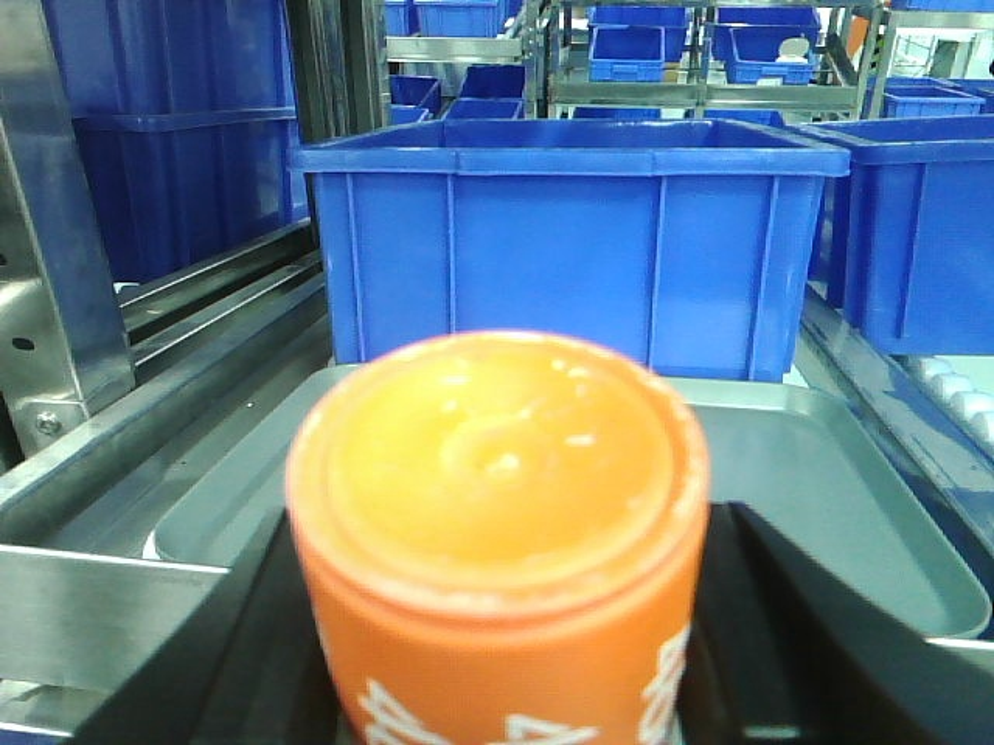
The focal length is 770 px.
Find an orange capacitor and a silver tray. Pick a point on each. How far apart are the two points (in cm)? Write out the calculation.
Orange capacitor: at (497, 466), depth ≈ 8.3 cm
Silver tray: at (839, 483), depth ≈ 42.6 cm
Offset in the image plane ≈ 19.8 cm
Depth offset = 42.6 − 8.3 = 34.3 cm
Total distance = √(offset in the image plane² + depth offset²) = √(19.8² + 34.3²) = 39.6 cm
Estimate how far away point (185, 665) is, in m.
0.08
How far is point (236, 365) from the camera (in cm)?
57.1
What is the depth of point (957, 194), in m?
0.59
